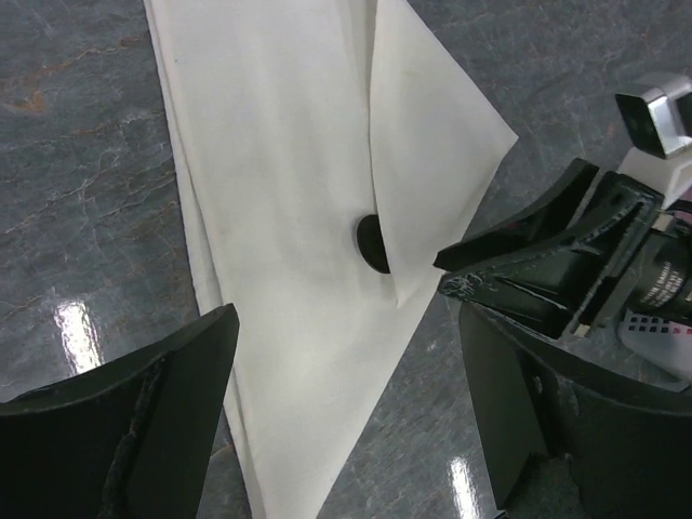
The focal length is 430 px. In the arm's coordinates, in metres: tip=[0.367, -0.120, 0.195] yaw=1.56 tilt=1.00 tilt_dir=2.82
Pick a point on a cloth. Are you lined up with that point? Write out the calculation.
Cloth: pixel (320, 114)
Spot straight below the gripper: (245, 297)
Error right in the picture ≈ 0.056 m
Error up in the picture ≈ 0.147 m
Picture right, in the arm's axes = (cos(yaw), sin(yaw)) = (cos(1.56), sin(1.56)) = (0.011, 1.000)
Picture up, in the arm's axes = (-sin(yaw), cos(yaw)) = (-1.000, 0.011)
Move = error right × picture right + error up × picture up = 0.056 × (0.011, 1.000) + 0.147 × (-1.000, 0.011) = (-0.146, 0.058) m
Target = tip + move = (0.367, -0.120) + (-0.146, 0.058) = (0.221, -0.062) m
Length of the move = √((-0.146)² + 0.058²) = 0.157 m
Lined up (within 0.02 m)? 0.157 ≥ 0.02, so no
